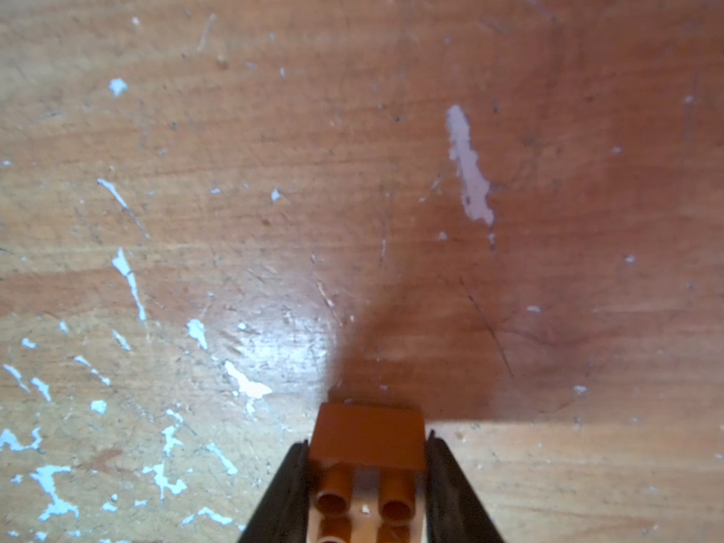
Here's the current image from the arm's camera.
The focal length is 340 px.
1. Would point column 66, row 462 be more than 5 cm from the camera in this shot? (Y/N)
Y
